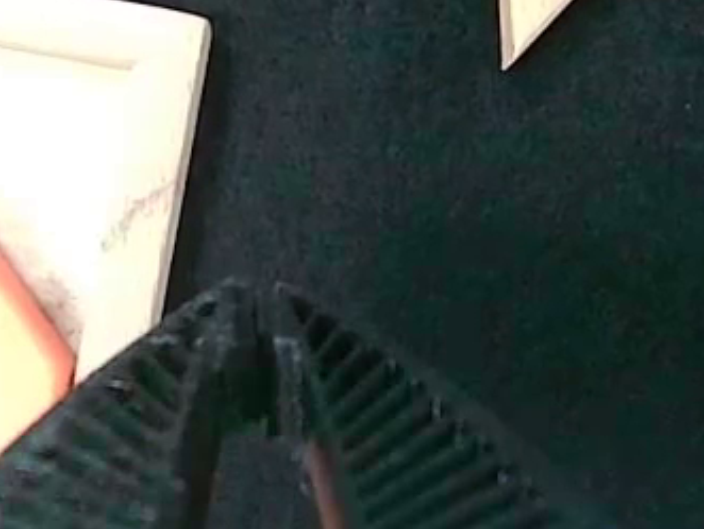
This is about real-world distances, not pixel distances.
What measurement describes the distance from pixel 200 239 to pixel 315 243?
0.062 ft

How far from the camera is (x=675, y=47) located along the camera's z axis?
0.16 meters

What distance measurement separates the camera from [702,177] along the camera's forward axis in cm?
16.0

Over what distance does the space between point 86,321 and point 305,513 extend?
4.7 centimetres

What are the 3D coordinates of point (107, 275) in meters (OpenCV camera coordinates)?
(-0.038, 0.002, 0.151)

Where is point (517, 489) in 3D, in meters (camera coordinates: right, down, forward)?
(0.016, 0.022, 0.095)

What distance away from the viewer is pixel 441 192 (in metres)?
0.16

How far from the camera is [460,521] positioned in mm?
92

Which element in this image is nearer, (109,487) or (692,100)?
(109,487)

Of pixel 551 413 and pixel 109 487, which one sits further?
pixel 551 413

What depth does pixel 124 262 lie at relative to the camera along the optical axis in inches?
5.94

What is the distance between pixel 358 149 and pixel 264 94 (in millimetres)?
18

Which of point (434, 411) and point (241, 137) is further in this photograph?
point (241, 137)

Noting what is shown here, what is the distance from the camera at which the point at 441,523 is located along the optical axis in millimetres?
92

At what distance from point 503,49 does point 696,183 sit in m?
0.04

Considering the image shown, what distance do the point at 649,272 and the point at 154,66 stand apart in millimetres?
88

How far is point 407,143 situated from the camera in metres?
0.16

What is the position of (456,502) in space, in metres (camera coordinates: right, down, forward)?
(0.010, 0.023, 0.094)

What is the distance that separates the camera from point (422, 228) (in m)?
0.16

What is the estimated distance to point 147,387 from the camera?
11.0 cm

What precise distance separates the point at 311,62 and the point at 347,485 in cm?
8.3
